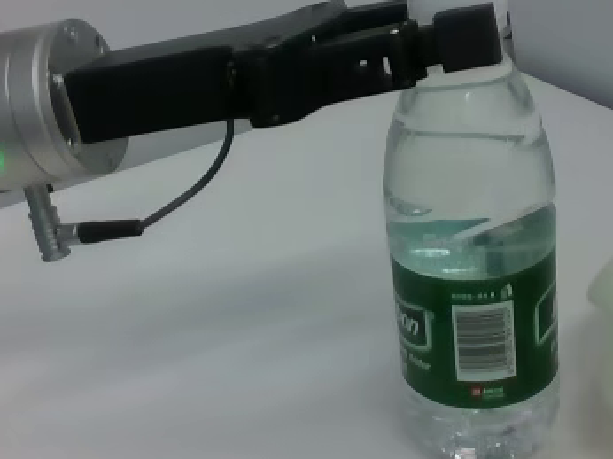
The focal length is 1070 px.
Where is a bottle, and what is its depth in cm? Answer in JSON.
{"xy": [468, 165], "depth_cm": 36.0}
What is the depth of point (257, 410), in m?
0.479
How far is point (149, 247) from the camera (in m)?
0.653
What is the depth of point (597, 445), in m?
0.418
